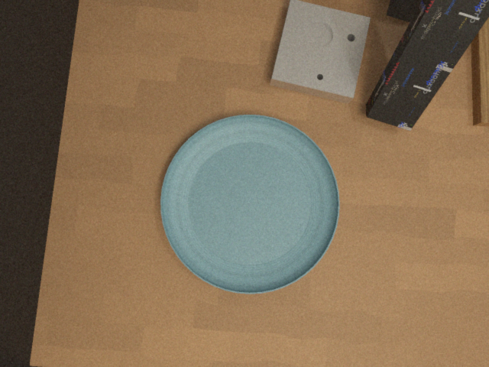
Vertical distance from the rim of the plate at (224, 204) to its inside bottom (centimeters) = 1.6
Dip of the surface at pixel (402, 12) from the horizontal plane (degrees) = 90
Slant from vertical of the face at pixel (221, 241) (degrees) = 90
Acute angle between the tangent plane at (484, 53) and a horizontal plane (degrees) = 1
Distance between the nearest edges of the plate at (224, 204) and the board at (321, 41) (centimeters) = 4.3
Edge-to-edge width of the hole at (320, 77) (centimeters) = 0.7
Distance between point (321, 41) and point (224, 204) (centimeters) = 21.7
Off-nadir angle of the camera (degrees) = 6
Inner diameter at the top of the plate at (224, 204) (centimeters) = 19.2
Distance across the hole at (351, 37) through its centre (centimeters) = 0.9
